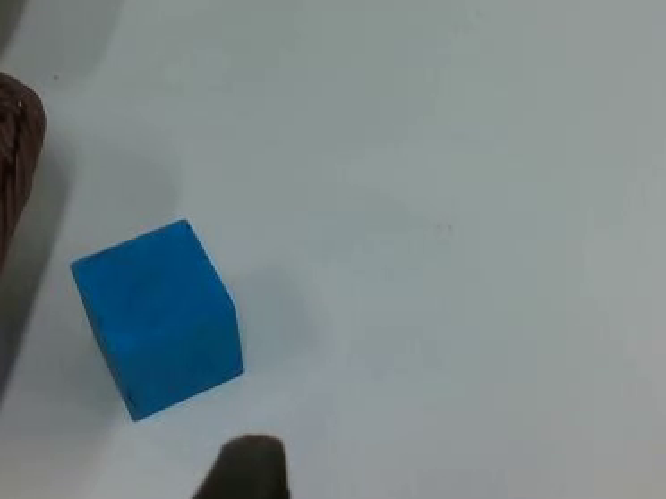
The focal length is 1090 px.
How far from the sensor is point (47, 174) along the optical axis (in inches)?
20.40

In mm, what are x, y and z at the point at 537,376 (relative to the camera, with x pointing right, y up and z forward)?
(84, -52, 447)

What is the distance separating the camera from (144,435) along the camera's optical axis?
43.3 centimetres

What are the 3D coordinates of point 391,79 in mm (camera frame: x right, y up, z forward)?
(30, 87, 555)

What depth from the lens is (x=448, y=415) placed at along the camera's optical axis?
0.437 meters

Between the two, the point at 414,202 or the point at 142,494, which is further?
the point at 414,202

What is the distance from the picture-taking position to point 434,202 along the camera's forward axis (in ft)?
1.656

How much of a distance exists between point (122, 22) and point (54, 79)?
0.053 metres

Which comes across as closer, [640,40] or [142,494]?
[142,494]

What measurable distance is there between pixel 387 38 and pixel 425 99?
4.9 cm

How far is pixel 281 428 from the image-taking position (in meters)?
0.434

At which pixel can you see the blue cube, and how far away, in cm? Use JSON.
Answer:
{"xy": [158, 315], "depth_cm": 40.8}

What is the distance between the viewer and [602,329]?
0.461m

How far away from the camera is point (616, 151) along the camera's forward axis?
52.3cm

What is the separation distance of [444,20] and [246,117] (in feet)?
0.413

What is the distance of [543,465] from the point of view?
42.3 cm

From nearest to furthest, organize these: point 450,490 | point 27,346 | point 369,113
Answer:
point 450,490, point 27,346, point 369,113

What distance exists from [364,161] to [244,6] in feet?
0.432
